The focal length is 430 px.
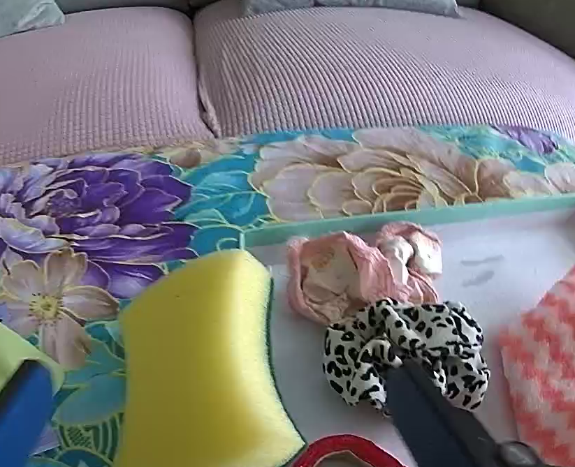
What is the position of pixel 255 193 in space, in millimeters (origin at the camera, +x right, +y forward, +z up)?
(-22, 298, 28)

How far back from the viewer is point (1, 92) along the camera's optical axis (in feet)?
1.341

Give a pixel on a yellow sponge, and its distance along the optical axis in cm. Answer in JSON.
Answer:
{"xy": [206, 380], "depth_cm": 14.6}

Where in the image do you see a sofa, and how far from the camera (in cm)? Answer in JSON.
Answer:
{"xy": [289, 65], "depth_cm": 47.2}

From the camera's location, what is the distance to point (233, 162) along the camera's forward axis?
32.0 cm

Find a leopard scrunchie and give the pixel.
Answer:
[408,352]

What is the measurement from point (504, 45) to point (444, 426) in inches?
27.89

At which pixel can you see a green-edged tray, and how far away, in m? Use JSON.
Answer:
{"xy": [429, 212], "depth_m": 0.250}

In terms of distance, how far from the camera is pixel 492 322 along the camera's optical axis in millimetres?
228

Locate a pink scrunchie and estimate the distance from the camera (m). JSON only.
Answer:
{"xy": [359, 269], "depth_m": 0.205}

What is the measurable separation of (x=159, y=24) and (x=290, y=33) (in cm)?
24.0

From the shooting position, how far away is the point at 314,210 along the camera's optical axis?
0.946 ft

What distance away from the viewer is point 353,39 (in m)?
0.539

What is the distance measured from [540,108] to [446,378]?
0.454m

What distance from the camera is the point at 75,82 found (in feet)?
1.399

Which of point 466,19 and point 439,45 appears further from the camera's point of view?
point 466,19

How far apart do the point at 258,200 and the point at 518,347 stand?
0.619 feet

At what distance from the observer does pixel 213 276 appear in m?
0.172

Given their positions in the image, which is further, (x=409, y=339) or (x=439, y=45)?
(x=439, y=45)

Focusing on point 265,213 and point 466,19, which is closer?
point 265,213

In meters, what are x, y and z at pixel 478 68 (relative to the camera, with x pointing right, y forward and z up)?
(0.263, 0.509, 0.218)

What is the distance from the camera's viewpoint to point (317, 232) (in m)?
0.237
